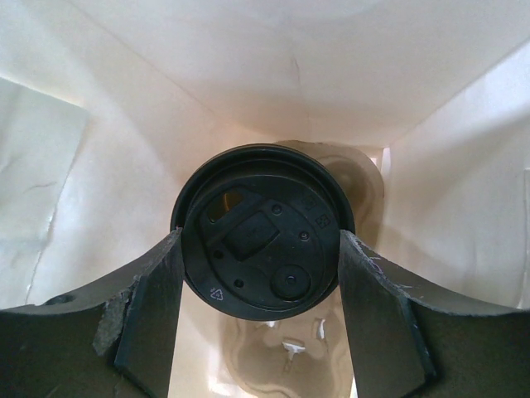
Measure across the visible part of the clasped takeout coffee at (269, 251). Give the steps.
True size ≈ 8.2 cm
Endpoints: (245, 148), (285, 318)
Size in pixels = √((285 − 245)² + (318 − 148)²) = 175 px
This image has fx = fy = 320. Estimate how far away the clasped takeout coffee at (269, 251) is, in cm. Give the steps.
Depth = focal length × true size / size in pixels = 320 × 8.2 / 175 = 15.0 cm
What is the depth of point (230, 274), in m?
0.149
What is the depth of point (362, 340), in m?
0.107
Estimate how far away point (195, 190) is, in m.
0.152
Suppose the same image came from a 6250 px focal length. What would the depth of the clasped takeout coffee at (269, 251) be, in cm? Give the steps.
Depth = focal length × true size / size in pixels = 6250 × 8.2 / 175 = 292.9 cm
